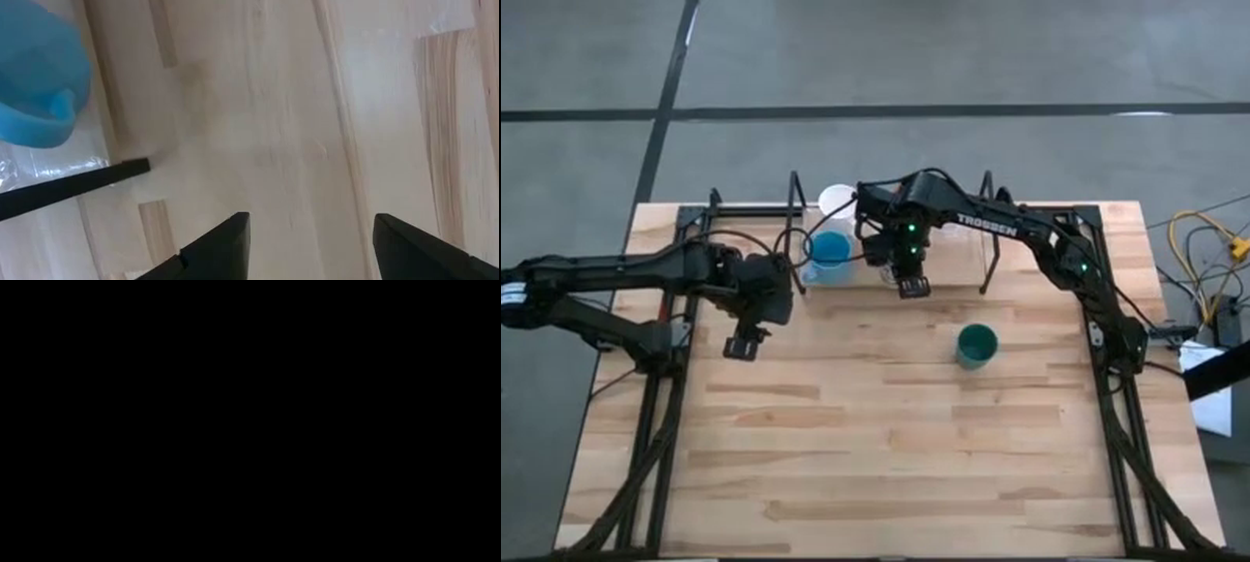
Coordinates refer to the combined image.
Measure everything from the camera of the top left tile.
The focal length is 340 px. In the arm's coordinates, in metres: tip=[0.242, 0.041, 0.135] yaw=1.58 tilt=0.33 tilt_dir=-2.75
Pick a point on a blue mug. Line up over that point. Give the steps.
Blue mug: at (11, 73)
Going straight down, the gripper lands at: (321, 187)
Offset right in the picture ≈ -0.132 m
Offset up in the picture ≈ 0.059 m
Picture right, in the arm's axes = (cos(yaw), sin(yaw)) = (cos(1.58), sin(1.58)) = (-0.009, 1.000)
Picture up, in the arm's axes = (-sin(yaw), cos(yaw)) = (-1.000, -0.009)
Move = offset right · picture right + offset up · picture up = -0.132 · (-0.009, 1.000) + 0.059 · (-1.000, -0.009) = (-0.058, -0.133) m
New position = tip + move = (0.242, 0.041) + (-0.058, -0.133) = (0.184, -0.092) m
Distance to move = √((-0.058)² + (-0.133)²) = 0.145 m
Lined up already (within 0.02 m)? 0.145 ≥ 0.02, so no
